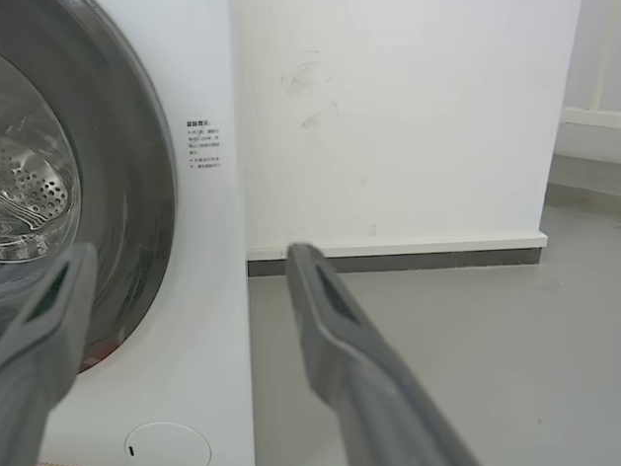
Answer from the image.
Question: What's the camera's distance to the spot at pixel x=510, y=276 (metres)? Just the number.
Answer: 1.215

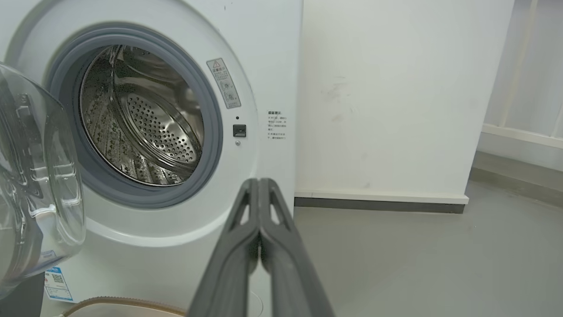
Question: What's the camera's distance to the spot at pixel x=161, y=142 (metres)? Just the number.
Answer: 0.900

